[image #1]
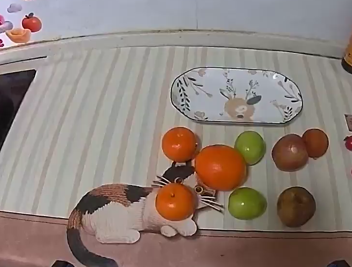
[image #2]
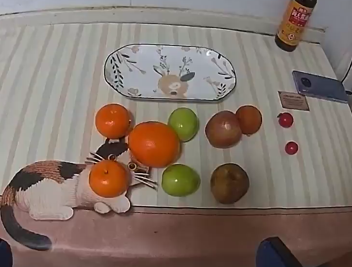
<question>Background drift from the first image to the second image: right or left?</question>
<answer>Left.</answer>
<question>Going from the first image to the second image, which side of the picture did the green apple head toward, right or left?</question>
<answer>Left.</answer>
